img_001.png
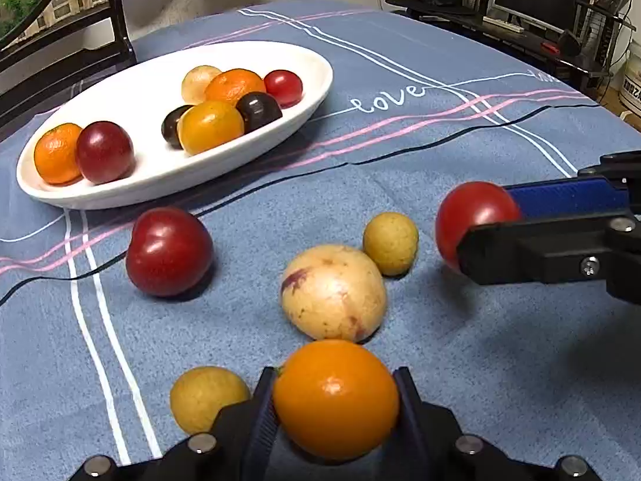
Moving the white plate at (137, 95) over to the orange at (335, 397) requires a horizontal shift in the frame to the right.
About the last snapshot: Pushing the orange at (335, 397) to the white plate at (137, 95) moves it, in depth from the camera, farther
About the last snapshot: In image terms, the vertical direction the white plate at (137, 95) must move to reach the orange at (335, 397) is down.
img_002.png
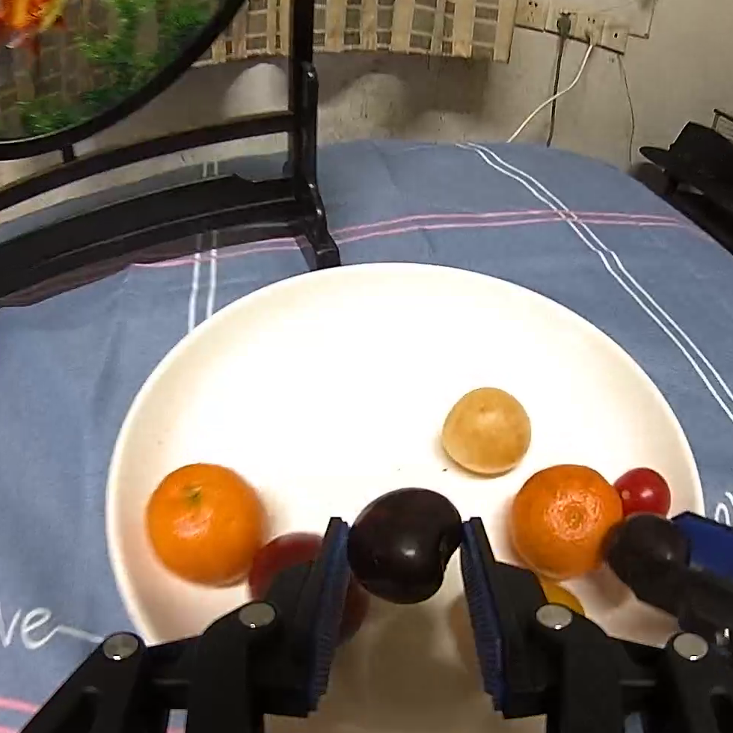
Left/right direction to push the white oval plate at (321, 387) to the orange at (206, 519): left.
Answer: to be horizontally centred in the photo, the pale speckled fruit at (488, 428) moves left.
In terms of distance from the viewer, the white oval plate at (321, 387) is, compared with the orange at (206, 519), farther.
